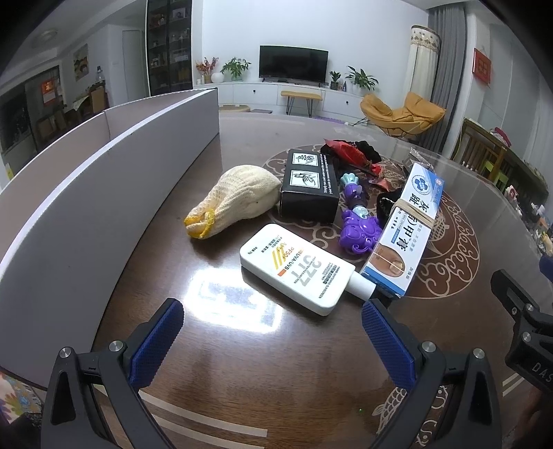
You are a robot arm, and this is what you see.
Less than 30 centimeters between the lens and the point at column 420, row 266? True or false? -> true
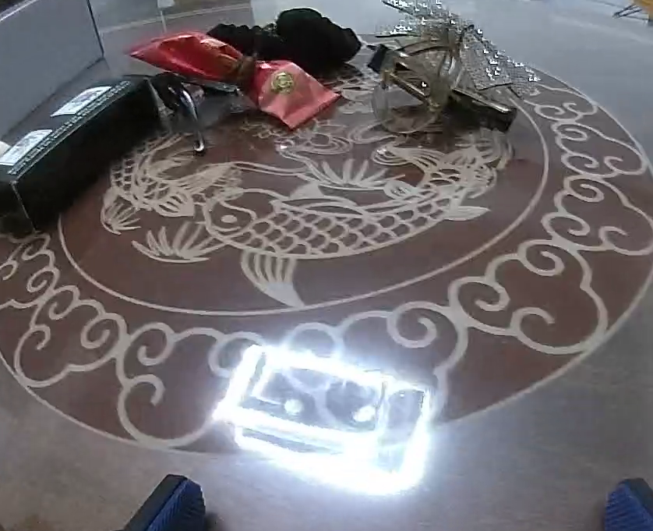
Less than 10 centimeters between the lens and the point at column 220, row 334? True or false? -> false
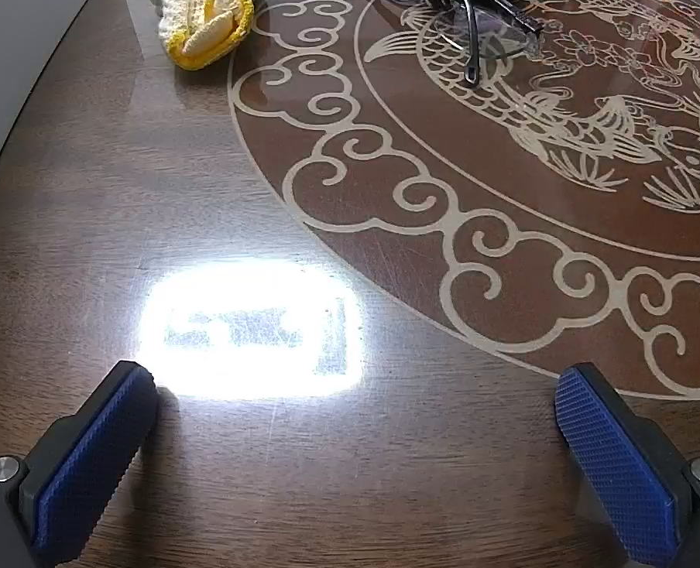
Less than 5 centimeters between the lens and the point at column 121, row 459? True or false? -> false
